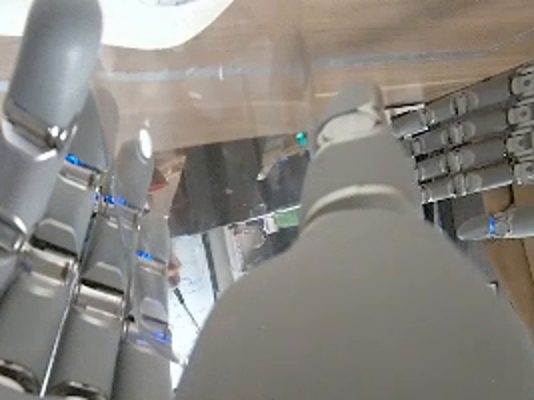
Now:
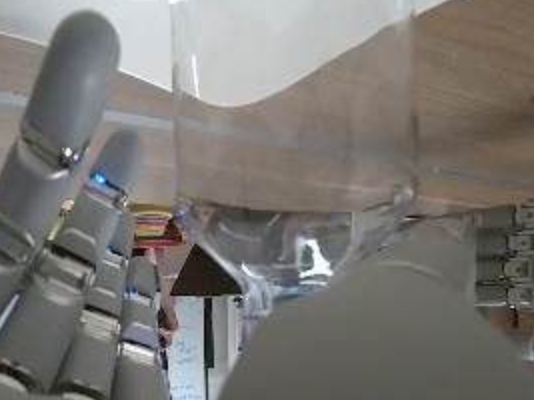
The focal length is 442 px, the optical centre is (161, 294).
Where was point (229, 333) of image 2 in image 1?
[231, 268]
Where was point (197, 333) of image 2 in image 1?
[198, 269]
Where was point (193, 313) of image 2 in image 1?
[190, 250]
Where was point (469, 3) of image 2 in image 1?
out of view
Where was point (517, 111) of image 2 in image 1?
out of view
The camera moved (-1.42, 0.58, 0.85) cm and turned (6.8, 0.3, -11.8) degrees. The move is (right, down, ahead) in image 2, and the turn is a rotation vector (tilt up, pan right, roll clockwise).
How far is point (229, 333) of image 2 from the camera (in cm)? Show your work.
Match in image 1: (231, 268)
Lens distortion: small
With the camera's turn undone = (231, 268) rotated by (-6.8, -0.3, 11.8) degrees = (227, 335)
Parallax in x = 227 - 229 = -2 px, too small to triangulate
Depth ≈ 279.5 cm
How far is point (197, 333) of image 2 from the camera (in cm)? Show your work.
Match in image 1: (198, 269)
Lens distortion: small
With the camera's turn undone = (198, 269) rotated by (-6.8, -0.3, 11.8) degrees = (195, 329)
Parallax in y = 329 - 333 = -4 px, too small to triangulate
Depth ≈ 262.2 cm
